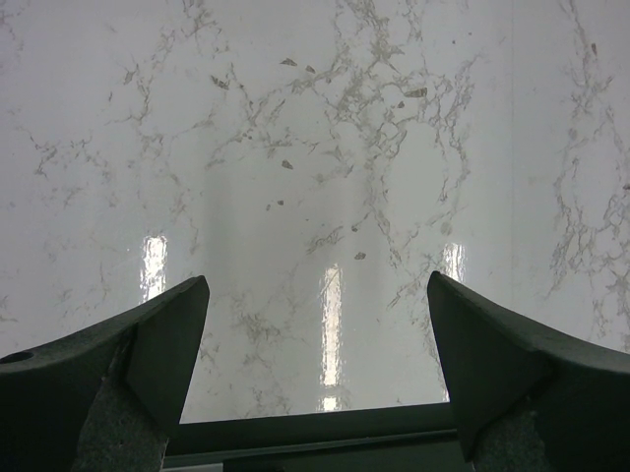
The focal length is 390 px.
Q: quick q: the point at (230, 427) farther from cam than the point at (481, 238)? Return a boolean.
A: False
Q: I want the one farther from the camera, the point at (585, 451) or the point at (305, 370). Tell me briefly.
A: The point at (305, 370), I'd say.
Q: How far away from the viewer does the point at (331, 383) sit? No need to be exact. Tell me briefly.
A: Roughly 341 mm.
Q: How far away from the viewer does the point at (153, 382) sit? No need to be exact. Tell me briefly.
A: I'd estimate 100 mm.
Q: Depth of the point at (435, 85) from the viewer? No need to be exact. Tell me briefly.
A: Close to 378 mm.
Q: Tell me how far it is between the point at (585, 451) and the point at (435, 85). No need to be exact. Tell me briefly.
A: roughly 371 mm
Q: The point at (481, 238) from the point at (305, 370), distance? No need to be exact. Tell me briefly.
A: Around 215 mm.
